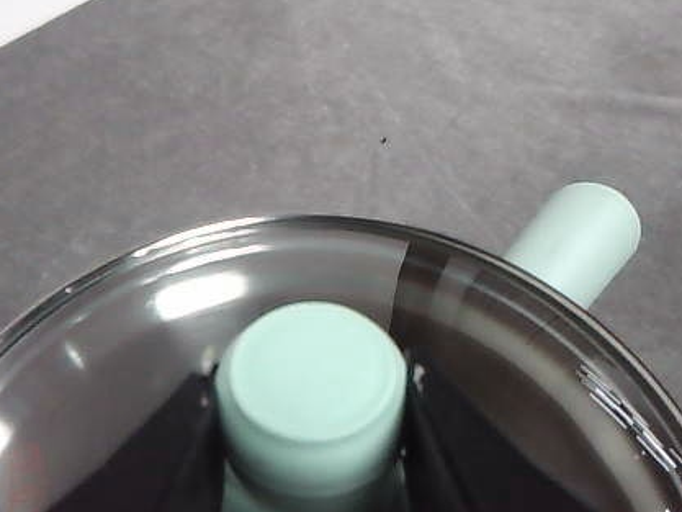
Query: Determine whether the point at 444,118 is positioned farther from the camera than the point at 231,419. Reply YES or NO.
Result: YES
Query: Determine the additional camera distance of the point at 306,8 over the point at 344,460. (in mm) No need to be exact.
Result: By about 470 mm.
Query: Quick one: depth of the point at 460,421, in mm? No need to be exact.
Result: Roughly 98 mm.
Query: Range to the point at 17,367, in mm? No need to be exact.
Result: About 170 mm.
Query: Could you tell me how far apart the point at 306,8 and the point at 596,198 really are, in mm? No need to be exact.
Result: 392 mm
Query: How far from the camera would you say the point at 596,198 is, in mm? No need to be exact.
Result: Its depth is about 246 mm.
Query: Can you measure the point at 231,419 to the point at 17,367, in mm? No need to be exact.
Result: Estimated: 83 mm.
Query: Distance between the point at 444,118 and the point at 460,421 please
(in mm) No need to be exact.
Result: It's about 401 mm.
